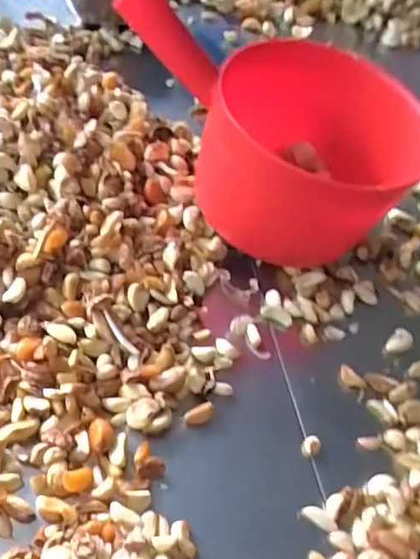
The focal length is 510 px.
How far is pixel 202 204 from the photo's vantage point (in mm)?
592

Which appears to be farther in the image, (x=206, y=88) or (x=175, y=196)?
(x=175, y=196)

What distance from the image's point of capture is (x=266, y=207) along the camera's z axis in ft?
1.70

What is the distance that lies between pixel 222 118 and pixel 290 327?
20.6cm

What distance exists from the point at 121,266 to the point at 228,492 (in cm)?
24.0

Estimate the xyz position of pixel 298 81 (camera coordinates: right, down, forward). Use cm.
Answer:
(7.9, -19.3, 60.8)

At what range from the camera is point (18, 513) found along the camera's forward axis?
0.36 meters

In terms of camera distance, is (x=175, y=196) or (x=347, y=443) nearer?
(x=347, y=443)

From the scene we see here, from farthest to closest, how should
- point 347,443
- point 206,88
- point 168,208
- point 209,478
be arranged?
point 168,208 > point 206,88 > point 347,443 > point 209,478

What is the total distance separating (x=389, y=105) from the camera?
1.926ft

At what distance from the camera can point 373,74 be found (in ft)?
1.93

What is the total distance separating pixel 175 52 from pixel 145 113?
157mm

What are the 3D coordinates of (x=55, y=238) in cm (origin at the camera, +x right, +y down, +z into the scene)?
(-15.8, -3.7, 50.8)

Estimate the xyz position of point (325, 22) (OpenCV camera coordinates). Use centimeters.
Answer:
(17.0, -40.7, 100.8)

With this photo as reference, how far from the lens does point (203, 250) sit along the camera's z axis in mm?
567

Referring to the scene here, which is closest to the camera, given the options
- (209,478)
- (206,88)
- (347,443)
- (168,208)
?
(209,478)

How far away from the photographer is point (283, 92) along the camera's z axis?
0.61 meters

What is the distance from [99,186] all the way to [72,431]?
0.891 feet

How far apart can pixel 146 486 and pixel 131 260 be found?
0.23 m

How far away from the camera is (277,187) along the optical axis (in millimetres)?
494

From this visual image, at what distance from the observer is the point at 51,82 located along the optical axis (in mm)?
614

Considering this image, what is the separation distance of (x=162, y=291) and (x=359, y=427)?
0.22 metres

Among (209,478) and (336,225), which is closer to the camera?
(209,478)
